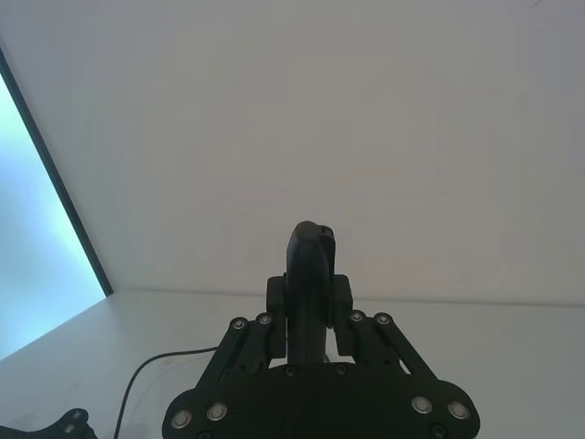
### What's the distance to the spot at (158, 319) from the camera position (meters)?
0.641 m.

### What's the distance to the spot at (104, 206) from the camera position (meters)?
0.765 m.

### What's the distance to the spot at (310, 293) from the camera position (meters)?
0.155 m.

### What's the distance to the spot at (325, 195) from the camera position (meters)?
0.546 m.

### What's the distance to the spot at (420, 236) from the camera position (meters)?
0.513 m.

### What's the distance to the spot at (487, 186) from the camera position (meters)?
0.451 m.

